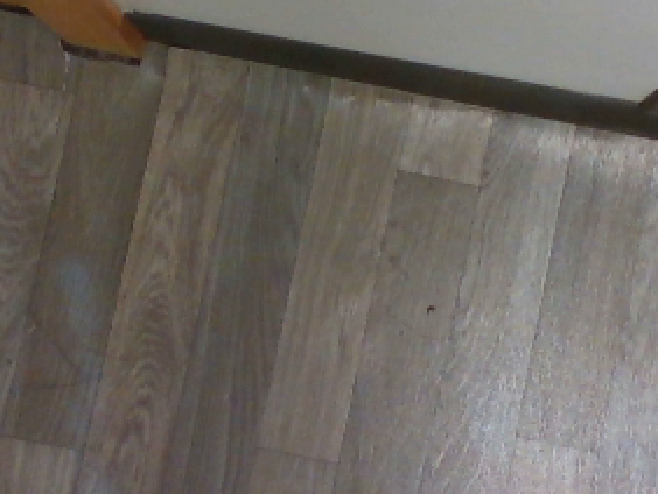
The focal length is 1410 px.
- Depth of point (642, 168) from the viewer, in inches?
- 28.0 inches
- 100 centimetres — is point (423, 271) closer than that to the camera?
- yes
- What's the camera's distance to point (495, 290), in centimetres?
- 71.4 centimetres
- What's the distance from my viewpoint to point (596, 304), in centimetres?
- 71.2 centimetres
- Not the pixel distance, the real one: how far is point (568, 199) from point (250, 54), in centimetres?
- 17.6 centimetres
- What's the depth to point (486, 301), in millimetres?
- 714 millimetres
